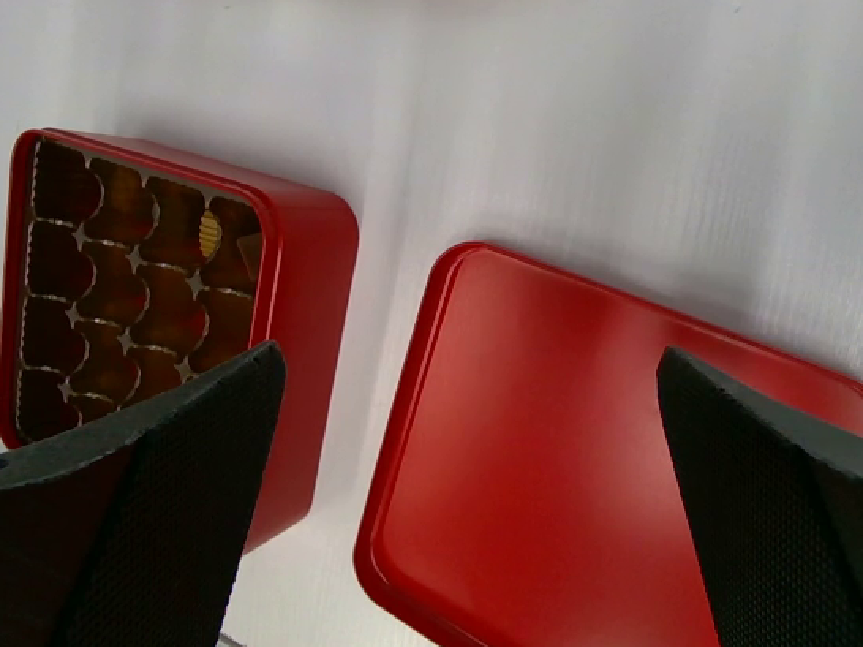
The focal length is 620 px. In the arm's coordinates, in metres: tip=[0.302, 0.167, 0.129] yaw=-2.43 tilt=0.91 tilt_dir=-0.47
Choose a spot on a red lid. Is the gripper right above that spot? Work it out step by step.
Red lid: pixel (525, 537)
Going straight down, the gripper lands at: (596, 316)
Error right in the picture ≈ -0.032 m
Error up in the picture ≈ -0.101 m
Picture right, in the arm's axes = (cos(yaw), sin(yaw)) = (cos(-2.43), sin(-2.43)) = (-0.757, -0.653)
Picture up, in the arm's axes = (-sin(yaw), cos(yaw)) = (0.653, -0.757)
Move = error right × picture right + error up × picture up = -0.032 × (-0.757, -0.653) + (-0.101) × (0.653, -0.757) = (-0.042, 0.097) m
New position = tip + move = (0.302, 0.167) + (-0.042, 0.097) = (0.260, 0.264) m
Length of the move = √((-0.042)² + 0.097²) = 0.106 m
Lined up (within 0.02 m)? 0.106 ≥ 0.02, so no
